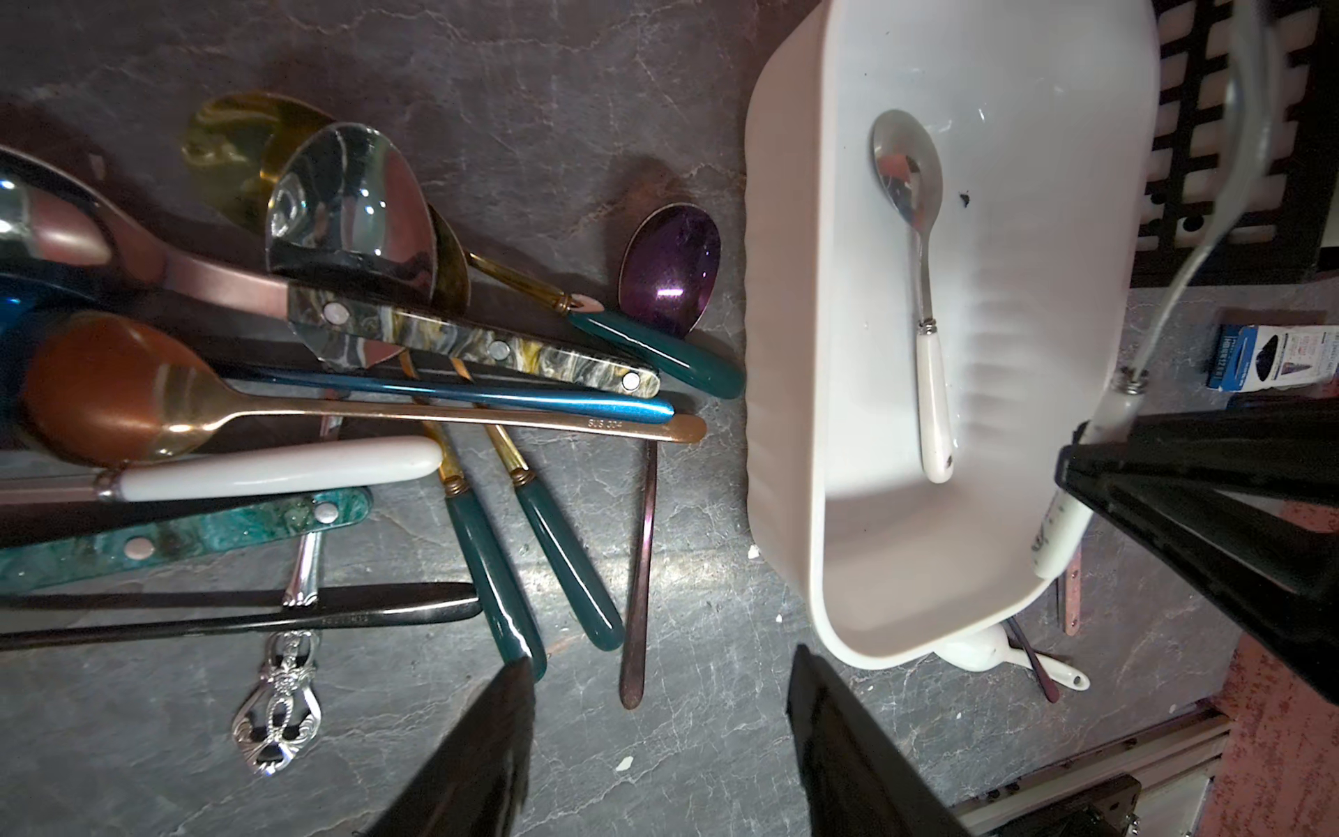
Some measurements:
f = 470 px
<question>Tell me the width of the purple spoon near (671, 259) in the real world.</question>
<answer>0.034 m</answer>
